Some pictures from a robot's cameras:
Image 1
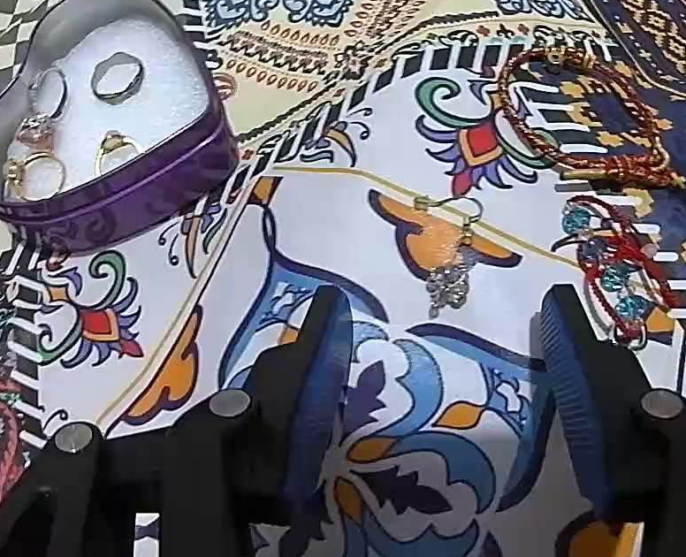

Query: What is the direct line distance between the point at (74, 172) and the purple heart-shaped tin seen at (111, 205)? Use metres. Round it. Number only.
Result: 0.02
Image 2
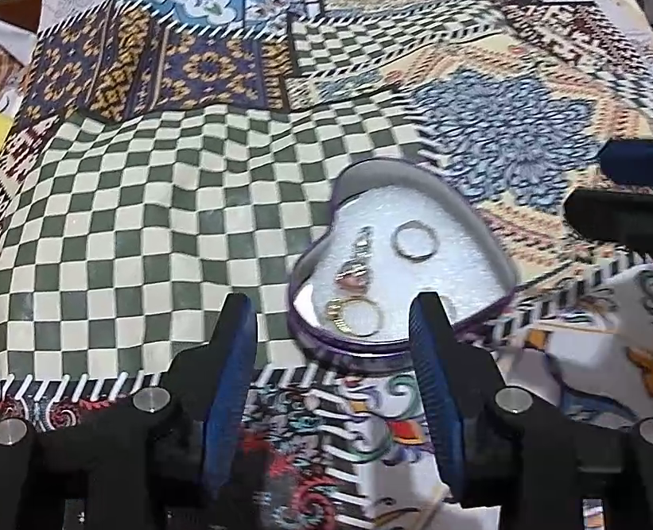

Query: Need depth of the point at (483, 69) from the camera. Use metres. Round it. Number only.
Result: 0.33
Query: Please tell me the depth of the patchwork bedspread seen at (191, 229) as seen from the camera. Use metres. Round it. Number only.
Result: 0.24
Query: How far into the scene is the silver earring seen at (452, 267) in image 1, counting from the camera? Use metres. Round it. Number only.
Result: 0.14
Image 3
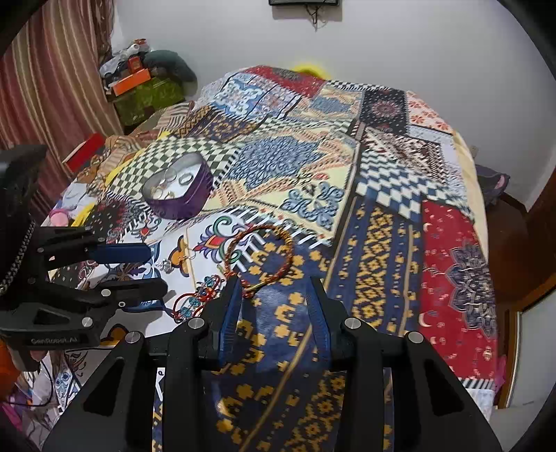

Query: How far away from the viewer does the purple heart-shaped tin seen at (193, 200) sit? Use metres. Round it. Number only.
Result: 0.24
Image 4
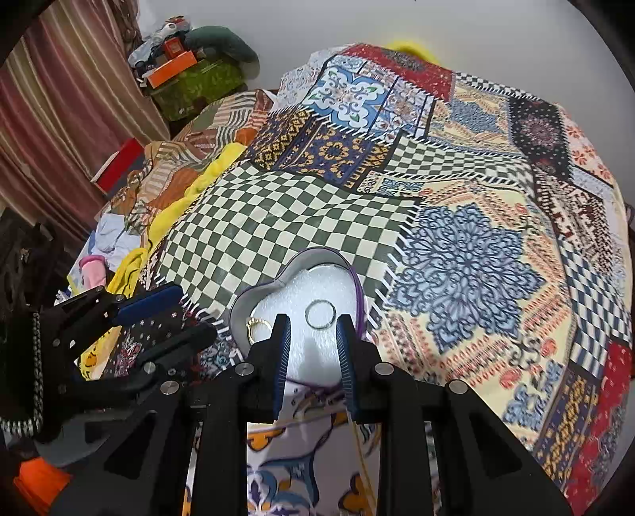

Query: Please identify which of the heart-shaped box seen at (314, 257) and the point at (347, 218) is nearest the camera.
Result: heart-shaped box seen at (314, 257)
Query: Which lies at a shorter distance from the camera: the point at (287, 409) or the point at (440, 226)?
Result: point at (287, 409)
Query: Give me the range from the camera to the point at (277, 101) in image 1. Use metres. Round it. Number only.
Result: 0.20
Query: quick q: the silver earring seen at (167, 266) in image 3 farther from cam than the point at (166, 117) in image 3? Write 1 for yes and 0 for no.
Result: 0
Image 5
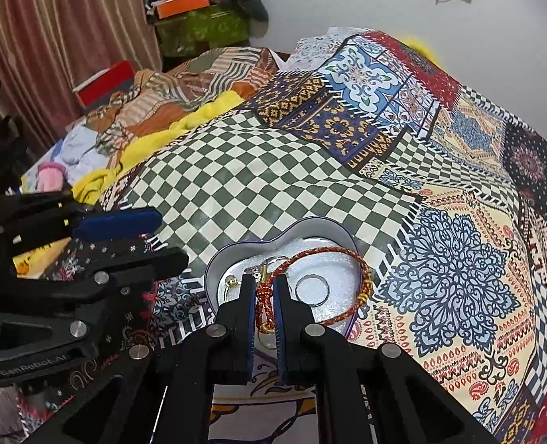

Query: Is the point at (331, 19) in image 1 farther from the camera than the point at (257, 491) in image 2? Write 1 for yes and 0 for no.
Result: 1
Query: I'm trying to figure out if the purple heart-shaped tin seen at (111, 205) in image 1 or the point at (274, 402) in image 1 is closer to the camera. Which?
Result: point at (274, 402) in image 1
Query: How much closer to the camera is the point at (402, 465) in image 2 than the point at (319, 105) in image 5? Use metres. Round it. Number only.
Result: 0.13
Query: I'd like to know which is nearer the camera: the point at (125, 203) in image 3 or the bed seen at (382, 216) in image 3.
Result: bed seen at (382, 216) in image 3
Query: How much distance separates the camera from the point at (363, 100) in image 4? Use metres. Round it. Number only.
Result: 0.33
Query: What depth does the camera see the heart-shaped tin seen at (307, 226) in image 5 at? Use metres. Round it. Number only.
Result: 0.17
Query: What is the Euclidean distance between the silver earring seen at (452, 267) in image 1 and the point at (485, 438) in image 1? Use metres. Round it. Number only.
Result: 0.05
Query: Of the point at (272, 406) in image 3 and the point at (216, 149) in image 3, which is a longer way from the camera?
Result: point at (216, 149) in image 3
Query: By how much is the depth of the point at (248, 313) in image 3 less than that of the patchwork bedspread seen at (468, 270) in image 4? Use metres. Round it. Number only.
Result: 0.03
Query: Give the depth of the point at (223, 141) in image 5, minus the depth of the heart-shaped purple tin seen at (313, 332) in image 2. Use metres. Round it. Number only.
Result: 0.05
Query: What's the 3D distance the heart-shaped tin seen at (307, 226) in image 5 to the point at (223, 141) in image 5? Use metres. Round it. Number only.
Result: 0.14
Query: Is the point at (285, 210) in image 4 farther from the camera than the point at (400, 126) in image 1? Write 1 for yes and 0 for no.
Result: 1
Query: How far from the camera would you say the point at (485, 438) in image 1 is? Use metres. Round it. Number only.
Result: 0.12
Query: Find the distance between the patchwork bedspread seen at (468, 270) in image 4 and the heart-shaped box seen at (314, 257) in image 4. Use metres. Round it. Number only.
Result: 0.12
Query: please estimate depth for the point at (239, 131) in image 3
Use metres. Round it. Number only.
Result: 0.43
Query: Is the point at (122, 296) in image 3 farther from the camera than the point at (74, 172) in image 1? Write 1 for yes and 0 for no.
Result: 0
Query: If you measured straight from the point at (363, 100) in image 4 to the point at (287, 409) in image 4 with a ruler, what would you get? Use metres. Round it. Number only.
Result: 0.43
